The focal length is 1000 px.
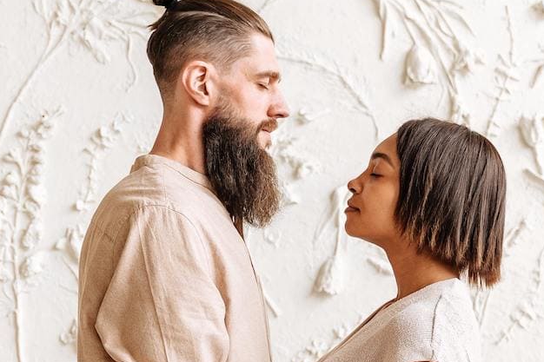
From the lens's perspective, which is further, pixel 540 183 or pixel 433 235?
pixel 540 183

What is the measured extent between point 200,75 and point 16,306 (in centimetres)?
111

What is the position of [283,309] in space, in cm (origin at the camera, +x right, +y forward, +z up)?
(3, 242, -31)

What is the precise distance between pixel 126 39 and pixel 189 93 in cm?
96

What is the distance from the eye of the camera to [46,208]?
246 cm

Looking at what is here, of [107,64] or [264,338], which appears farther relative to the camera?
[107,64]

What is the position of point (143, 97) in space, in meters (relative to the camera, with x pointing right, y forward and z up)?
(-0.32, 2.47, 0.21)

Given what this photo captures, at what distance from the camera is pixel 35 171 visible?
2458mm

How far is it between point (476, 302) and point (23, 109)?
3.99ft

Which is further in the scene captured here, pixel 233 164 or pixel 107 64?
pixel 107 64

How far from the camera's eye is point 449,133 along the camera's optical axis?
5.03 ft

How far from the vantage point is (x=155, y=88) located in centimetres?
247

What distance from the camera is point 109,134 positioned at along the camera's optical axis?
2.47 metres

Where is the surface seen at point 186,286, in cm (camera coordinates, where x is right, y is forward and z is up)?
(-12, 139, -15)

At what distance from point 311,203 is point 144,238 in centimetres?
107

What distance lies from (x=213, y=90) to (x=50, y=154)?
1002 millimetres

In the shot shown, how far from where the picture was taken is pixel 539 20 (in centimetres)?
248

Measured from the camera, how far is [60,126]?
2477 millimetres

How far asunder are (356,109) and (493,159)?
3.13 feet

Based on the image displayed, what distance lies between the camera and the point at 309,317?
242cm

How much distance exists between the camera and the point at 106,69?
2.48 metres
